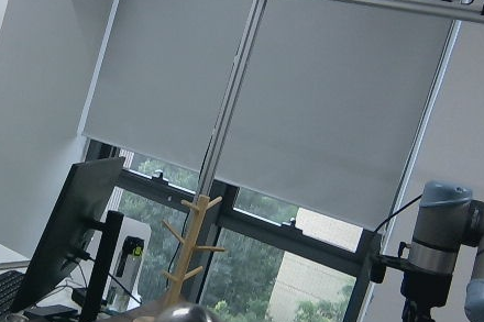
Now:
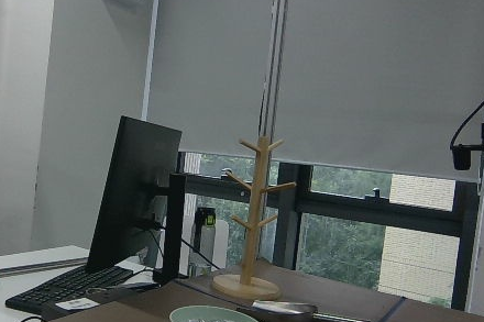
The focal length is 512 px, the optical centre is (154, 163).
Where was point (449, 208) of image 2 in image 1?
[353, 249]
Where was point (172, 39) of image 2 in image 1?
[129, 33]
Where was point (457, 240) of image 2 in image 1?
[353, 279]
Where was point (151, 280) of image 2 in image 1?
[70, 301]
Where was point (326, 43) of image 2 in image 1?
[276, 74]
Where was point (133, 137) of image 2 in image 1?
[81, 178]
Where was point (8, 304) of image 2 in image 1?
out of view
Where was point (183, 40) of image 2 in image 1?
[140, 37]
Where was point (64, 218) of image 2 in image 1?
out of view
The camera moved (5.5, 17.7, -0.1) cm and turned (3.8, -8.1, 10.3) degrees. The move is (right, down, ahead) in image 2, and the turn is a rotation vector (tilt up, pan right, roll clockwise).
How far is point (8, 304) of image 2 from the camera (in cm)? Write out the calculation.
Match in image 1: out of view, so can't triangulate
Depth by eye ≈ 117.0 cm
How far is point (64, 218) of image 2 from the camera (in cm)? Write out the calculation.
Match in image 1: out of view, so can't triangulate
Depth by eye ≈ 263.8 cm
